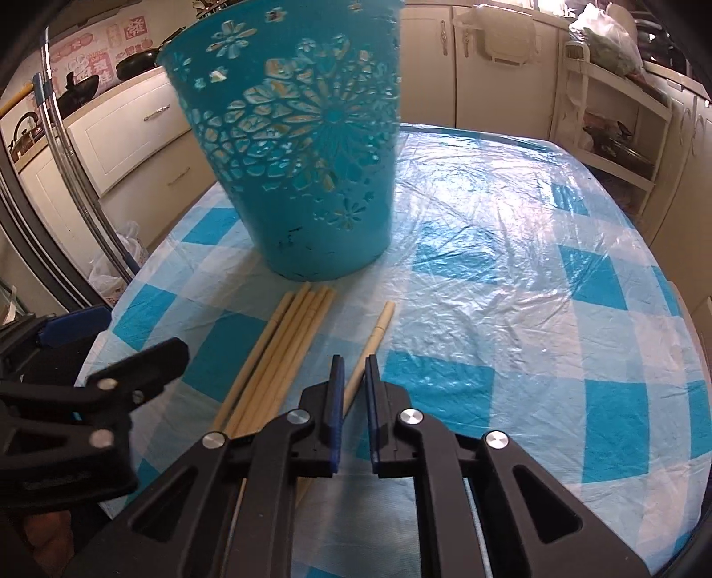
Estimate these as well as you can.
[INFO] camera depth of the spot at (303,231): 0.138 metres
[INFO] depth reading for the spot at (395,260): 0.176 metres
[INFO] the spot at (465,260) compared to the spot at (356,100), nearer: The spot at (356,100)
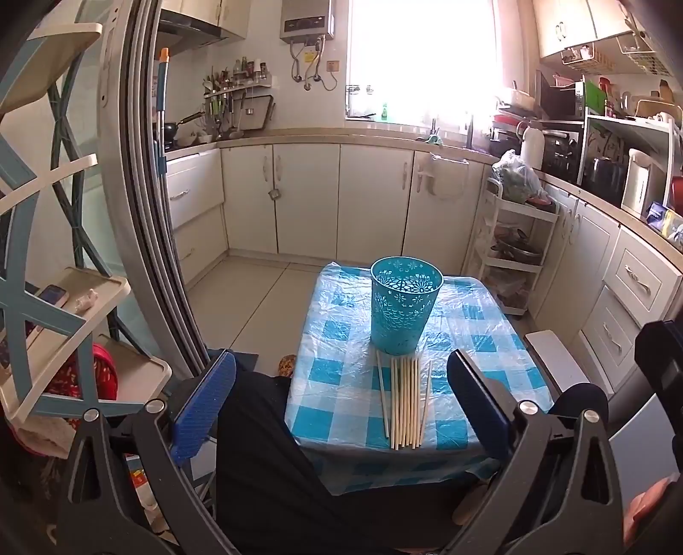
[INFO] camera depth of the spot at (239,145): 1.261 metres
[INFO] depth reading for the spot at (553,208): 0.888 metres
[INFO] the spot at (315,159) compared to the spot at (387,467), nearer: The spot at (387,467)
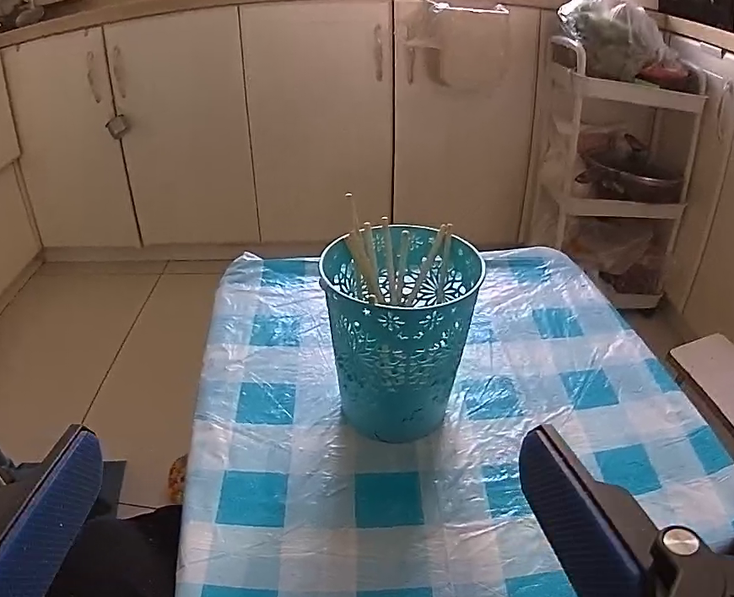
[INFO] camera depth of the spot at (472,379): 0.526 metres
[INFO] depth reading for the spot at (214,284): 1.410 metres
[INFO] the spot at (610,474) compared to the spot at (330,154), nearer: The spot at (610,474)
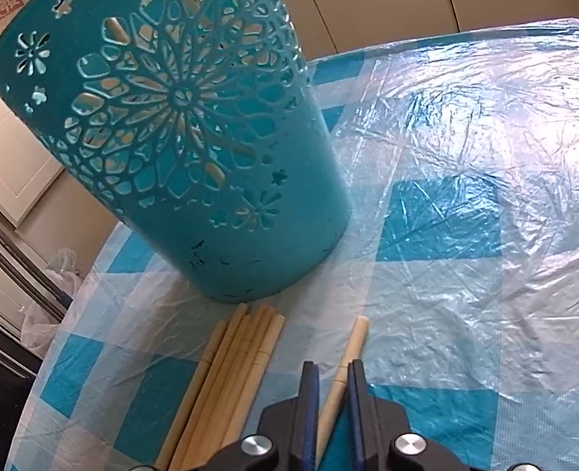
[INFO] camera depth of the spot at (544,124): 0.171 metres
[INFO] depth reading for the spot at (77,354): 0.218 metres
[INFO] the spot at (569,160) compared to the spot at (531,404), nearer: The spot at (531,404)
